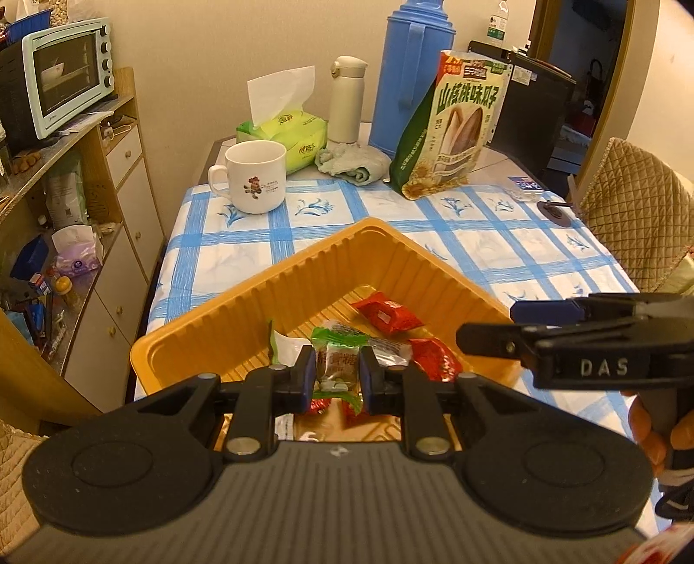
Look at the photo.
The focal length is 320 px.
(1) How far from the camera would you say the spot at pixel (229, 226) is? No need to be exact.
Solution: 42 cm.
(2) Estimate the distance from the camera to the spot at pixel (592, 284). No need to be exact.
Solution: 41 cm.
(3) Which would the camera see as farther away: the spot at pixel (177, 182) or the spot at pixel (101, 239)?
Solution: The spot at pixel (177, 182).
(4) Which has more distance from the camera: the spot at pixel (324, 283) or the spot at pixel (254, 321)?
Solution: The spot at pixel (324, 283).
(5) The spot at pixel (324, 283) is how far from the spot at pixel (254, 321)? No need to be exact.
Solution: 8 cm.
